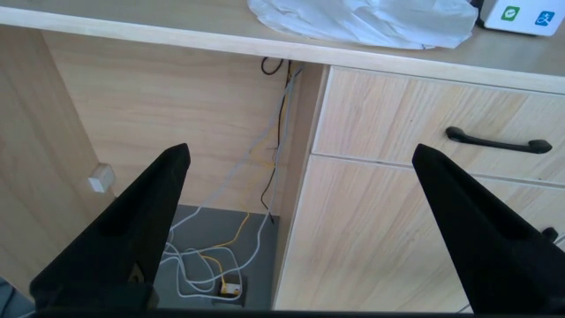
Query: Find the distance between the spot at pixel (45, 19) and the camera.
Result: 0.303m
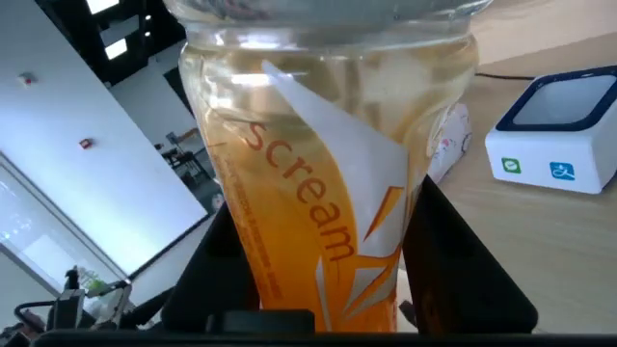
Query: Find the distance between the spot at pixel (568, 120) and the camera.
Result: 0.276m
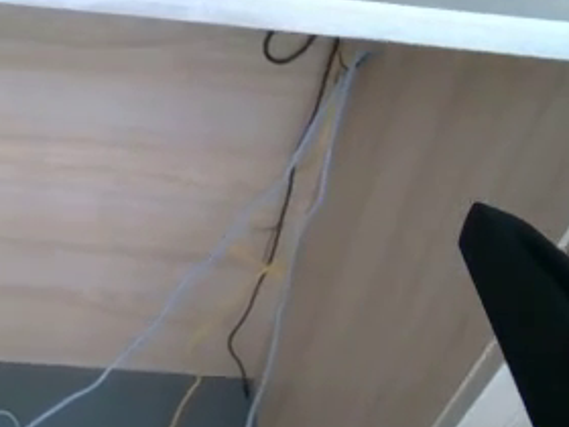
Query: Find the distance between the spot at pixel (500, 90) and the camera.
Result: 0.571m
